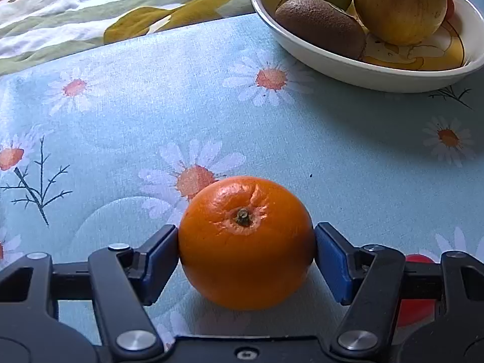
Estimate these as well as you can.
Distance (the daisy-print cloth at [475, 165], the kiwi at [318, 22]) (cm):
13
the kiwi at [318, 22] distance from lens (cm):
22
the kiwi at [318, 22] tip-to-tip length (cm):
6
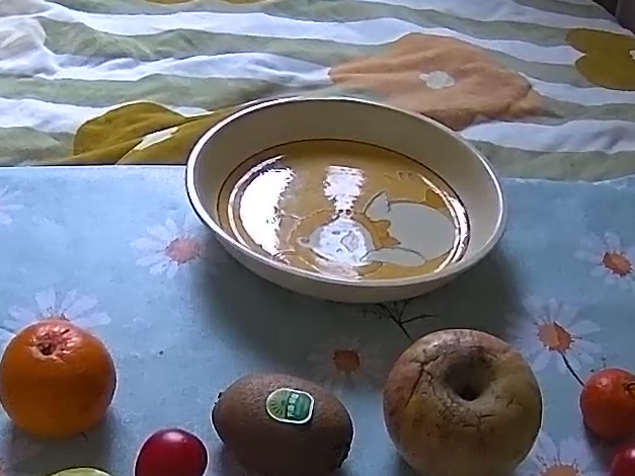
the small orange at [55, 376] distance from lens (cm):
33
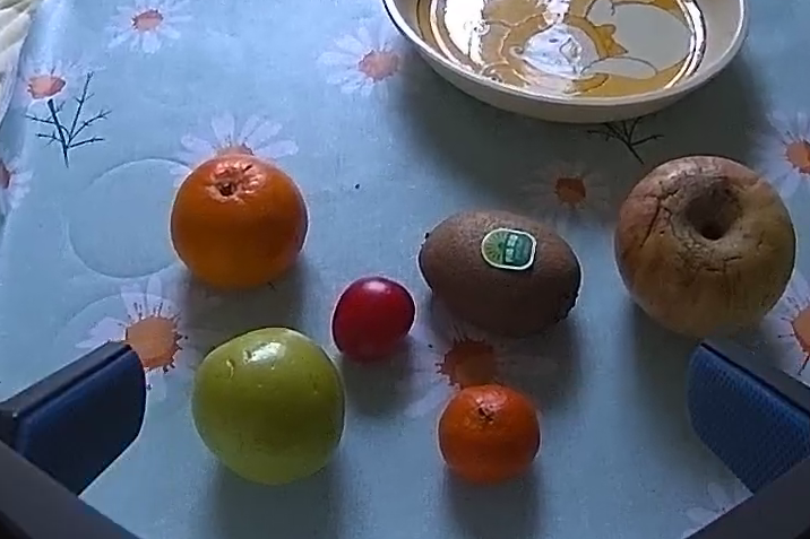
the green apple at [268, 408] distance from lens (cm):
27
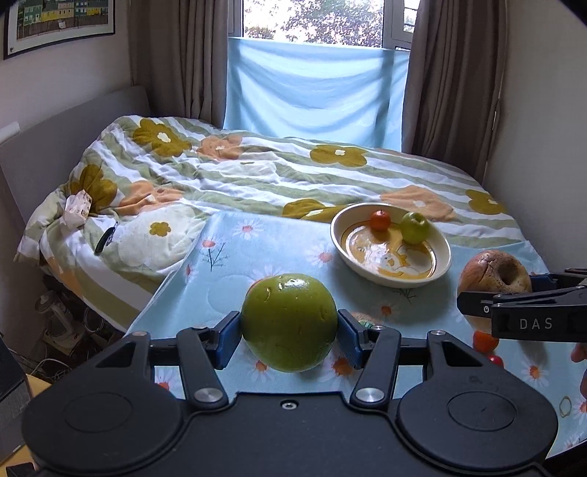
the bowl at [380, 257] distance from lens (cm):
40
